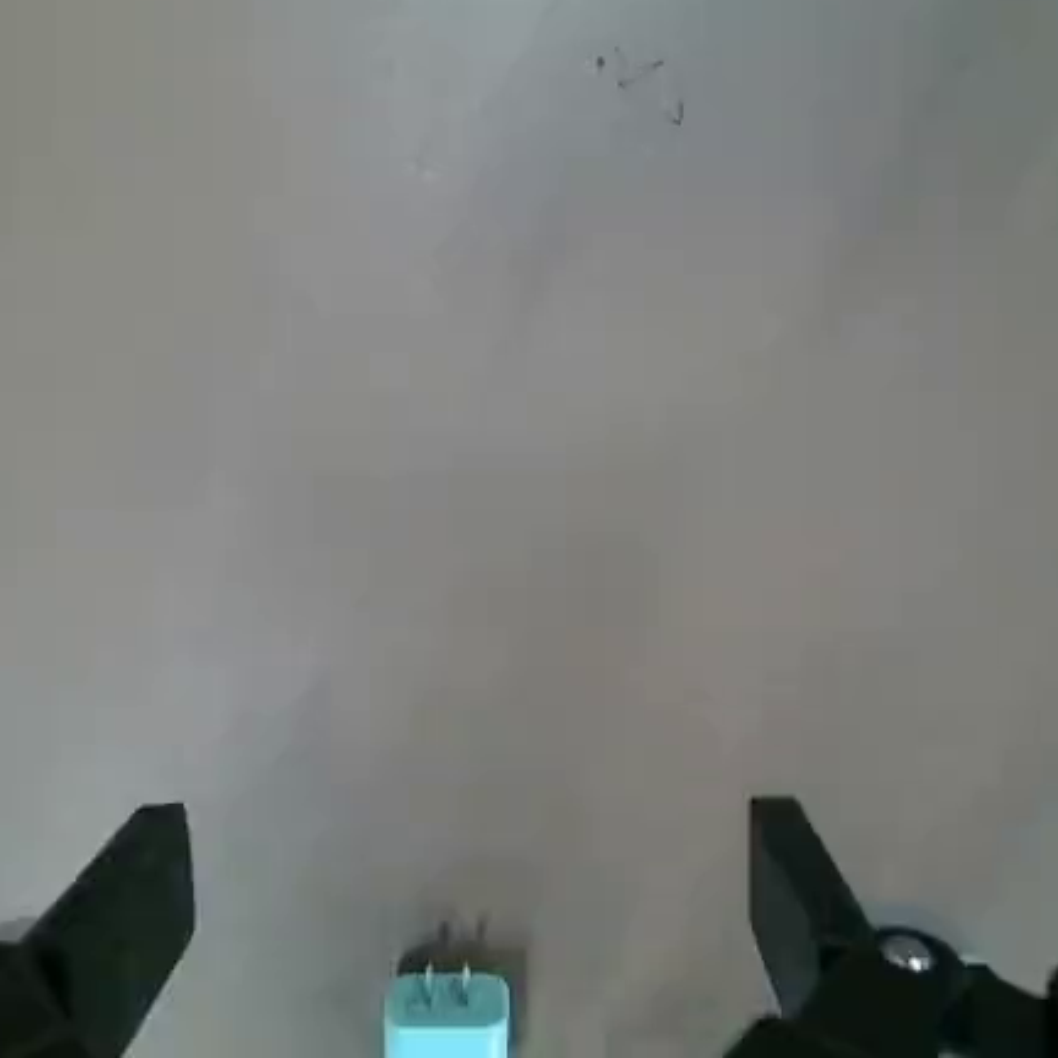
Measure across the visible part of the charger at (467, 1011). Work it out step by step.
True size ~ 4.3 cm
Edge pixels: (385, 1011), (513, 1011)
Size in pixels = 513 - 385 = 128 px
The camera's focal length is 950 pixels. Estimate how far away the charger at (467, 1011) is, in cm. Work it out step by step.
Distance from the camera = focal length * true size / size in pixels = 950 * 4.3 / 128 = 31.9 cm
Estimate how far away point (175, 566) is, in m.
0.308
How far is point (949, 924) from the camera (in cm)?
34.8
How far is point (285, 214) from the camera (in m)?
0.290
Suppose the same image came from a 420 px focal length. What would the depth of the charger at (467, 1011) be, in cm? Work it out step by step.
Distance from the camera = focal length * true size / size in pixels = 420 * 4.3 / 128 = 14.1 cm
